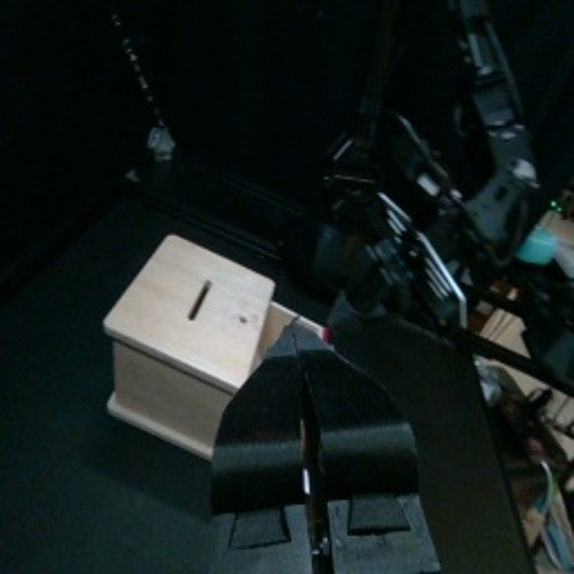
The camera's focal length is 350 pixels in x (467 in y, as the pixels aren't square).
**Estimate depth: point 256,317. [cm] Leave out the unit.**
41.8

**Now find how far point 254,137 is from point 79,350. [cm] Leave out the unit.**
54.1

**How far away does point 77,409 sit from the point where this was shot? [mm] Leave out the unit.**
396

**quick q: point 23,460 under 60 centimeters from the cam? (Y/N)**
Y

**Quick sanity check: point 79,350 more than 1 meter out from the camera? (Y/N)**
N

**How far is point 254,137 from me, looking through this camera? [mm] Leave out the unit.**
832

